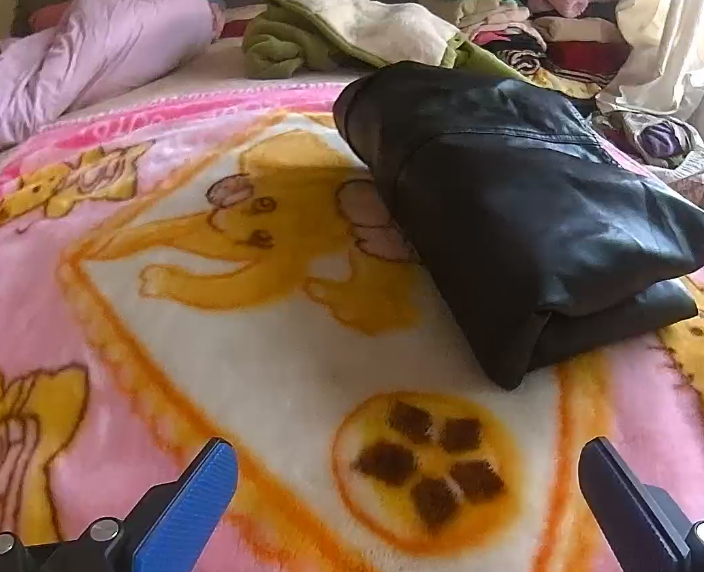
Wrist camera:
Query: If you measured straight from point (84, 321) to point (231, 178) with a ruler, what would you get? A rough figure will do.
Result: Roughly 21 centimeters.
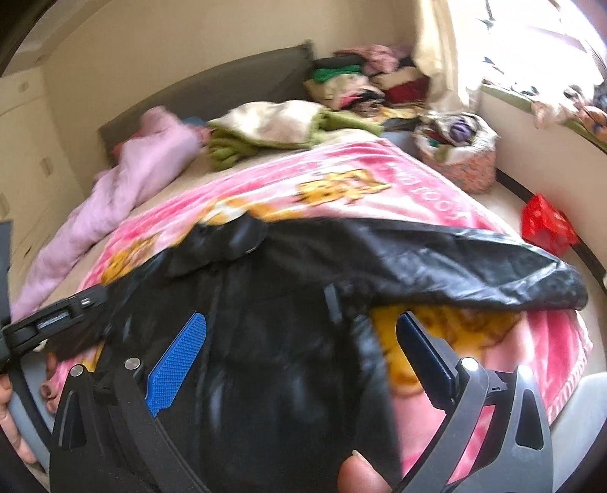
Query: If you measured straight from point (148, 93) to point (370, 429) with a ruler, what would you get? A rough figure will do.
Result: Roughly 259 centimeters.
